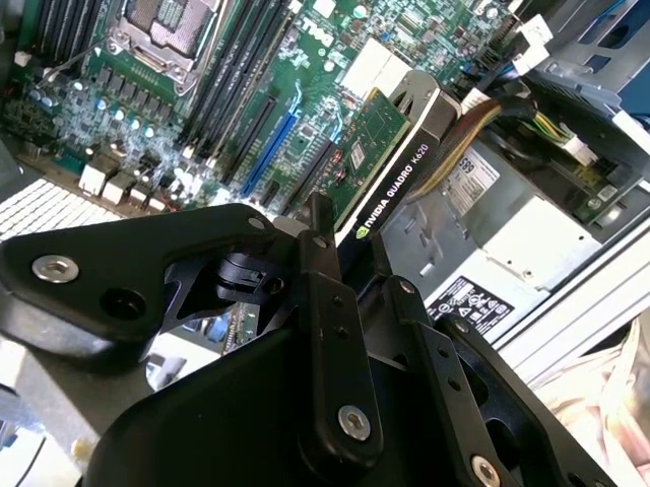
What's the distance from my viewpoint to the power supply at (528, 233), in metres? Close to 0.241 metres.
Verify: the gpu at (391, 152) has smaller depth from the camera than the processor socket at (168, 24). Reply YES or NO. YES
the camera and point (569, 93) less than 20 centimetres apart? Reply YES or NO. NO
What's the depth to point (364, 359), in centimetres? It's roughly 7.9 centimetres from the lens.
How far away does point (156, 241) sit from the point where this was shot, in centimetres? 8.3 centimetres or so.
